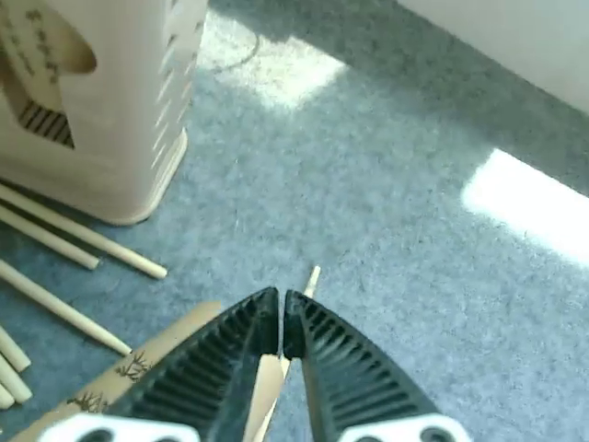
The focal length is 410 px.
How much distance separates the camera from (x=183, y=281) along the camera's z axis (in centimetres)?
21.3

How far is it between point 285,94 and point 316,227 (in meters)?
0.098

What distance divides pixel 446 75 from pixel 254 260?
0.801 feet

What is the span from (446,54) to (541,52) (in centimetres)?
9.0

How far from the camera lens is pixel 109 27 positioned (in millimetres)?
100

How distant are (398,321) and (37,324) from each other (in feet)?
0.613

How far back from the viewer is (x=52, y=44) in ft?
0.371

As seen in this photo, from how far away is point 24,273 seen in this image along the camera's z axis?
0.190m

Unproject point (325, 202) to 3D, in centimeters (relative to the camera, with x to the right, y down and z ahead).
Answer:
(1.3, -1.2, 26.2)

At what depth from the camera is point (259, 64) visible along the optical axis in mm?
284

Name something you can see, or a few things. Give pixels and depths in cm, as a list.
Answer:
- carpet (368,212): 27.1 cm

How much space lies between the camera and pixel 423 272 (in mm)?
269

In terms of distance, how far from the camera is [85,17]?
0.320 feet

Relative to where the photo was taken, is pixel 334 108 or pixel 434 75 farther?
pixel 434 75

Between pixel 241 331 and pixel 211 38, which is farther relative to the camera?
pixel 211 38

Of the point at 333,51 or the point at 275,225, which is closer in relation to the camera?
the point at 275,225

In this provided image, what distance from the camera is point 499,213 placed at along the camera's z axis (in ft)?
1.038

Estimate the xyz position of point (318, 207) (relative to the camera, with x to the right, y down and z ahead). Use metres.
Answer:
(0.009, -0.009, 0.259)
